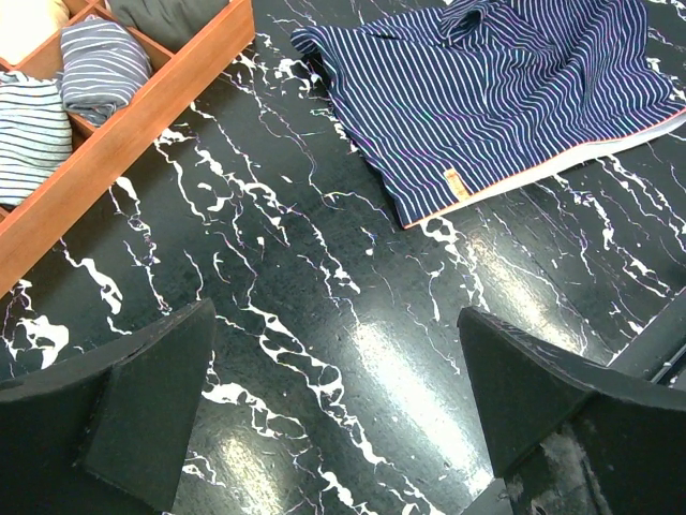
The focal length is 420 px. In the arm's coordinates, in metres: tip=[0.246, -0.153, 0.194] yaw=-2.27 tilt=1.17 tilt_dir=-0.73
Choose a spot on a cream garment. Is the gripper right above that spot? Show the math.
Cream garment: pixel (29, 21)
Where the gripper would land: (319, 357)
Gap right in the picture ≈ -0.245 m
Gap up in the picture ≈ 0.255 m
Picture right, in the arm's axes = (cos(yaw), sin(yaw)) = (cos(-2.27), sin(-2.27)) = (-0.644, -0.765)
Picture up, in the arm's axes = (-sin(yaw), cos(yaw)) = (0.765, -0.644)
Move = gap right × picture right + gap up × picture up = -0.245 × (-0.644, -0.765) + 0.255 × (0.765, -0.644) = (0.353, 0.023) m
Goal = tip + move = (0.246, -0.153) + (0.353, 0.023) = (0.599, -0.130) m
Length of the move = √(0.353² + 0.023²) = 0.354 m
Lined up (within 0.02 m)? 0.354 ≥ 0.02, so no
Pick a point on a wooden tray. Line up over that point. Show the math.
Wooden tray: pixel (105, 150)
Where the gripper would land: (319, 357)
Gap right in the picture ≈ -0.170 m
Gap up in the picture ≈ 0.147 m
Picture right, in the arm's axes = (cos(yaw), sin(yaw)) = (cos(-2.27), sin(-2.27)) = (-0.644, -0.765)
Picture up, in the arm's axes = (-sin(yaw), cos(yaw)) = (0.765, -0.644)
Move = gap right × picture right + gap up × picture up = -0.170 × (-0.644, -0.765) + 0.147 × (0.765, -0.644) = (0.222, 0.035) m
Goal = tip + move = (0.246, -0.153) + (0.222, 0.035) = (0.468, -0.118) m
Length of the move = √(0.222² + 0.035²) = 0.225 m
Already lined up (within 0.02 m)? 0.225 ≥ 0.02, so no
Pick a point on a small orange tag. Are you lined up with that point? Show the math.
Small orange tag: pixel (458, 188)
Where the gripper would land: (319, 357)
Gap right in the picture ≈ 0.115 m
Gap up in the picture ≈ 0.145 m
Picture right, in the arm's axes = (cos(yaw), sin(yaw)) = (cos(-2.27), sin(-2.27)) = (-0.644, -0.765)
Picture up, in the arm's axes = (-sin(yaw), cos(yaw)) = (0.765, -0.644)
Move = gap right × picture right + gap up × picture up = 0.115 × (-0.644, -0.765) + 0.145 × (0.765, -0.644) = (0.037, -0.181) m
Goal = tip + move = (0.246, -0.153) + (0.037, -0.181) = (0.283, -0.334) m
Length of the move = √(0.037² + (-0.181)²) = 0.185 m
Lined up (within 0.02 m)? 0.185 ≥ 0.02, so no
